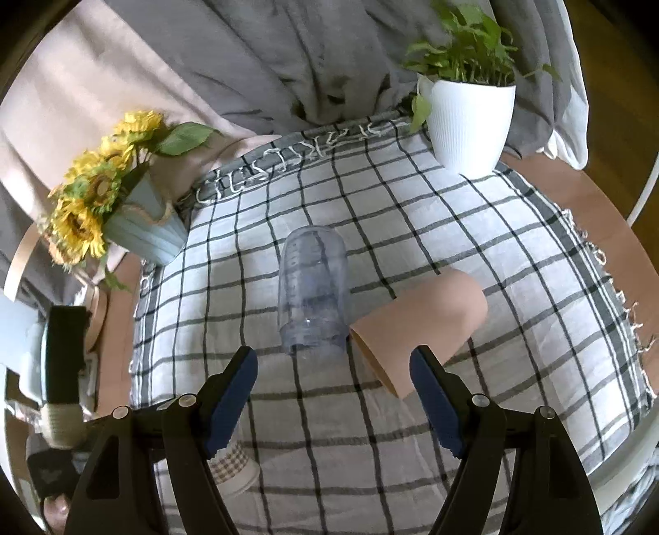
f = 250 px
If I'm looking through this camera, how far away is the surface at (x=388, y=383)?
0.206 m.
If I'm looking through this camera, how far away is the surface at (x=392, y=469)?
0.174 m.
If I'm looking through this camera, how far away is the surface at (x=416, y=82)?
0.368 m.
